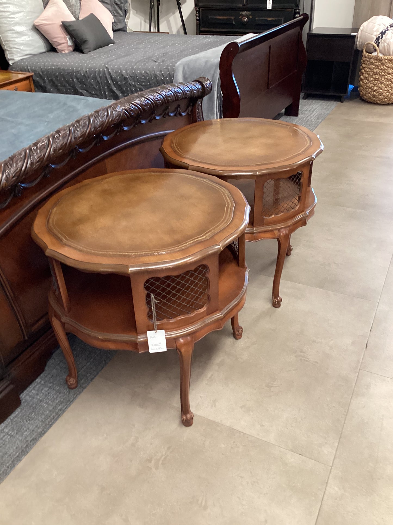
Prompt: Give me a length estimate for the oval leather table top at pixel <140, 219>. Measure in m.
Response: Along its longest axis, the oval leather table top at pixel <140, 219> measures 0.73 m.

Prompt: What distance is the gray bed at pixel <115, 64> from the camera at, in m?
Response: Relative to the camera, the gray bed at pixel <115, 64> sits at a depth of 4.11 m.

Prompt: From where the camera stands, is the oval leather table top at pixel <140, 219> or the black pillow at pixel <88, 33> closer?
Response: Measured from the camera, the closer of the oval leather table top at pixel <140, 219> and the black pillow at pixel <88, 33> is the oval leather table top.

Prompt: distance the oval leather table top at pixel <140, 219> and the gray bed at pixel <115, 64>
Measure in m.
Response: Taking depth into account, the oval leather table top at pixel <140, 219> and the gray bed at pixel <115, 64> are 2.24 m apart.

